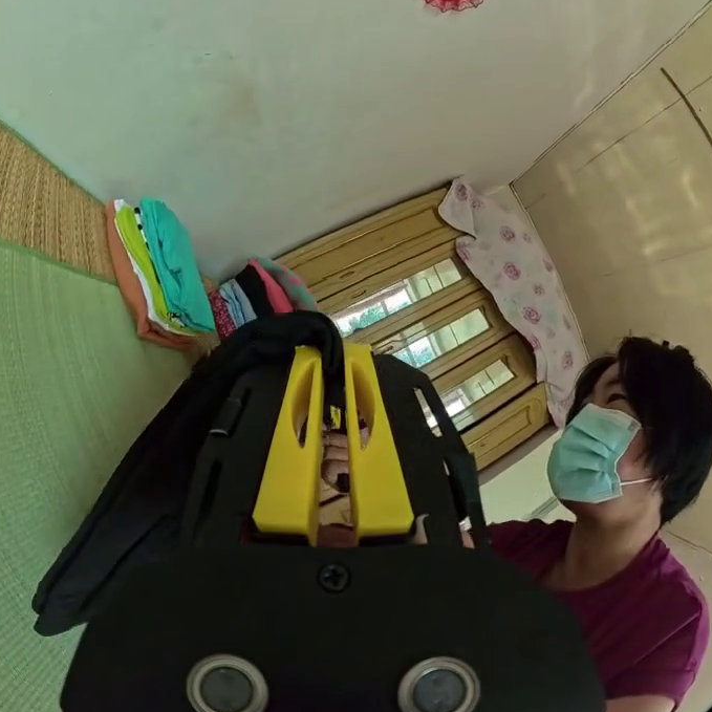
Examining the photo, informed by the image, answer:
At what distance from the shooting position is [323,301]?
196.5 cm

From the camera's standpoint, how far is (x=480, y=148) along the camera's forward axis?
164.9 cm

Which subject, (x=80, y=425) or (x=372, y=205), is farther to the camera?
(x=372, y=205)

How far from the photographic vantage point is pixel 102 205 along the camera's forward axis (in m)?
0.655

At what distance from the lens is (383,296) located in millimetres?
2035

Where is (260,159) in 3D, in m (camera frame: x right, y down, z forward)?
(-0.364, -0.775, 0.973)

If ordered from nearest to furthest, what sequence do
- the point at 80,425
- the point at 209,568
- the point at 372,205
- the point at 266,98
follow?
the point at 209,568
the point at 80,425
the point at 266,98
the point at 372,205

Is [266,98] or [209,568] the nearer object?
[209,568]

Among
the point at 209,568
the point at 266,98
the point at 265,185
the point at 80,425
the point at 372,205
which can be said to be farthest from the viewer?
the point at 372,205

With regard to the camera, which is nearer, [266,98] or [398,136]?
[266,98]

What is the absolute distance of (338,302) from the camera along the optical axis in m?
1.973

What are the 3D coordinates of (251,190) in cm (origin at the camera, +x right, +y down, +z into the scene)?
(-45.6, -73.9, 113.7)

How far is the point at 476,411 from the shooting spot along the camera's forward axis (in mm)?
2043

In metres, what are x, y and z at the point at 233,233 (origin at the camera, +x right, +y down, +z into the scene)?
(-0.645, -0.655, 1.404)

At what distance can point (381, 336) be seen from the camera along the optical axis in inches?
80.22

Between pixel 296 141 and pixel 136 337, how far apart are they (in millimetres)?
928

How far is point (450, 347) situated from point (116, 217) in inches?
80.69

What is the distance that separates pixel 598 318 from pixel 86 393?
3.722 metres

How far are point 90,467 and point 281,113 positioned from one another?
113.6cm

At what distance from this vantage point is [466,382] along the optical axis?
2.094 metres

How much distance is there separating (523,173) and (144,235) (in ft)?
11.377

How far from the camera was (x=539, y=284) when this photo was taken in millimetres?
2042

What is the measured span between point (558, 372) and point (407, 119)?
2.020 metres
